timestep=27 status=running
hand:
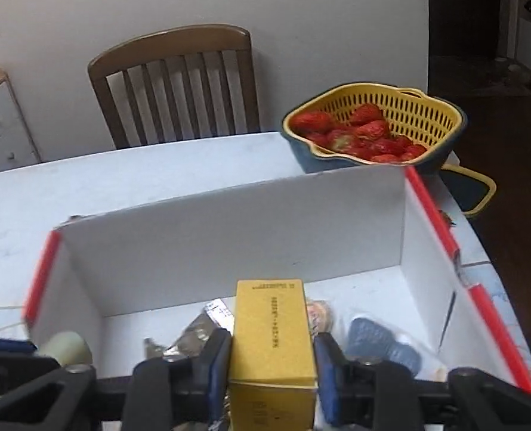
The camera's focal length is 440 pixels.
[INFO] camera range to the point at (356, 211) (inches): 13.5
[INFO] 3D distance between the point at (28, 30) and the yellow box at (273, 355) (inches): 53.5
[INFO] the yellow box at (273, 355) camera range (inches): 5.3
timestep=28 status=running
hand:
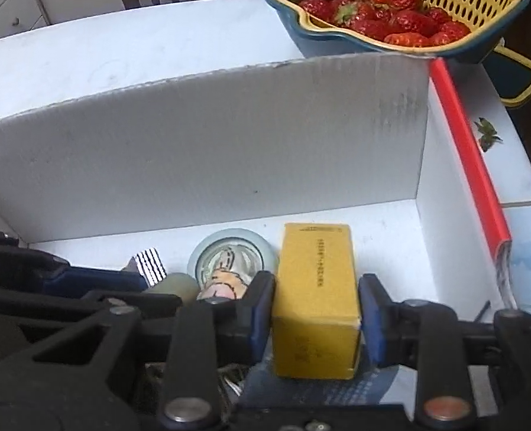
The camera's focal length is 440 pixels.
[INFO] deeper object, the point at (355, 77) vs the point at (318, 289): point at (355, 77)
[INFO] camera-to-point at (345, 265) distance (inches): 6.0
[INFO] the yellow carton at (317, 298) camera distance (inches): 5.4
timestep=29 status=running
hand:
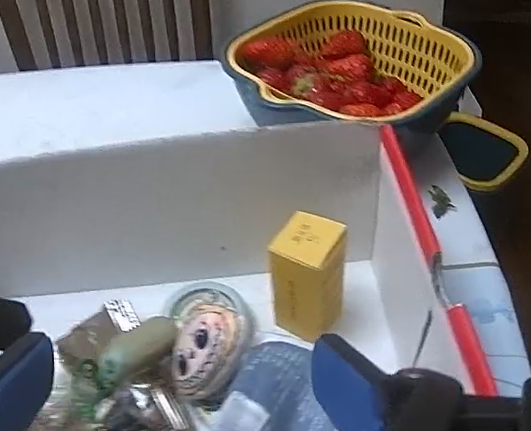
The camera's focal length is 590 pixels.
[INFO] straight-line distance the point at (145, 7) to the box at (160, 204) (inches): 37.8
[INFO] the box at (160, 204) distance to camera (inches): 13.3
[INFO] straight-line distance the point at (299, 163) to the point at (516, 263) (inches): 47.6
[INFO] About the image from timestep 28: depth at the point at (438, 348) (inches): 3.0
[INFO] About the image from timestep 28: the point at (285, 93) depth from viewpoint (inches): 7.7
